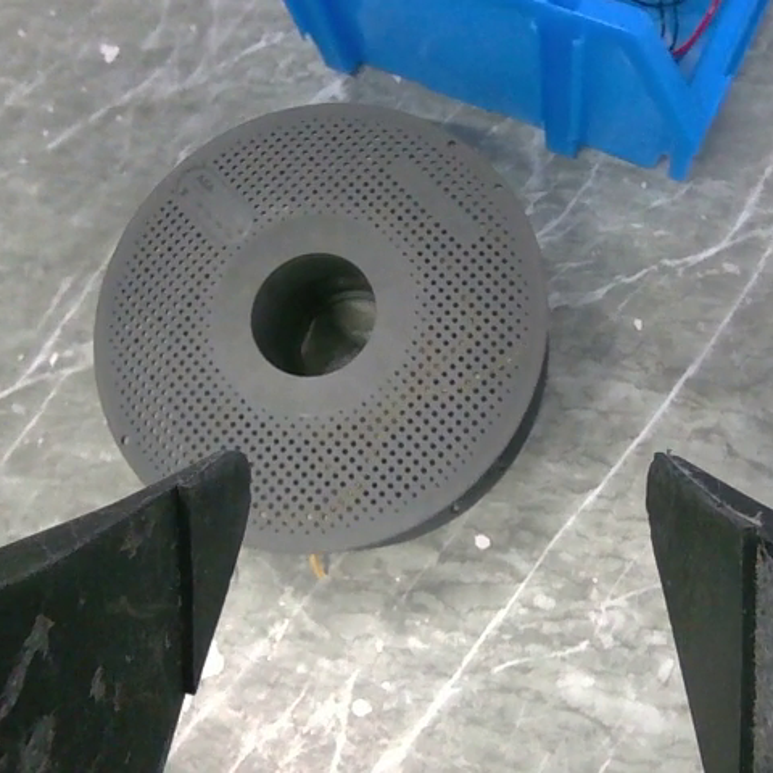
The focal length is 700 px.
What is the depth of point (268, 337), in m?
0.32
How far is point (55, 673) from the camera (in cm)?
8.0
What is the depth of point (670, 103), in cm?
28.7
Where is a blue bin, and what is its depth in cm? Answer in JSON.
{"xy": [562, 63], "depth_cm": 29.3}
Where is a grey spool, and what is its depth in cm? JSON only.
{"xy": [326, 318], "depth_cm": 36.5}
